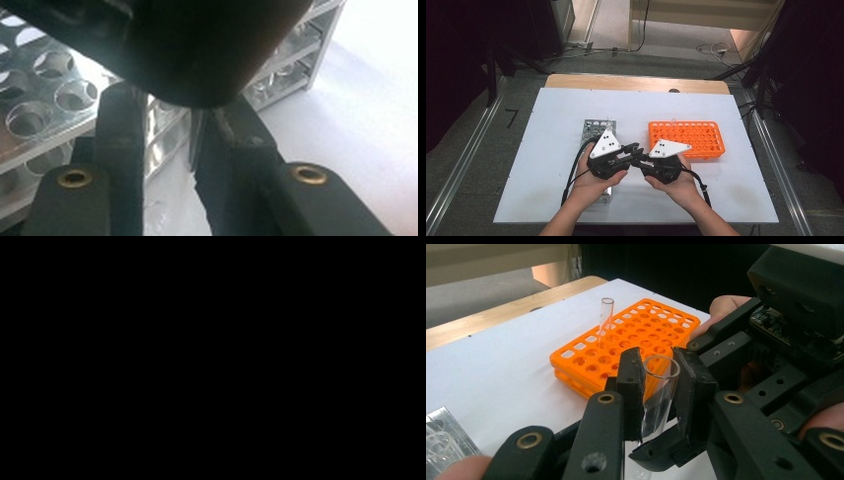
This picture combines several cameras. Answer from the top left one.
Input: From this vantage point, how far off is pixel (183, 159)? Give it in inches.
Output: 3.9
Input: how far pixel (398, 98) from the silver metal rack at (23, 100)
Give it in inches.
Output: 9.2
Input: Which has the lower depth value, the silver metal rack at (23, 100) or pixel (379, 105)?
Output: silver metal rack at (23, 100)
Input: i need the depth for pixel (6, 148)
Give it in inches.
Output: 6.0
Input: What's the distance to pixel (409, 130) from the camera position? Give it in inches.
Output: 10.7
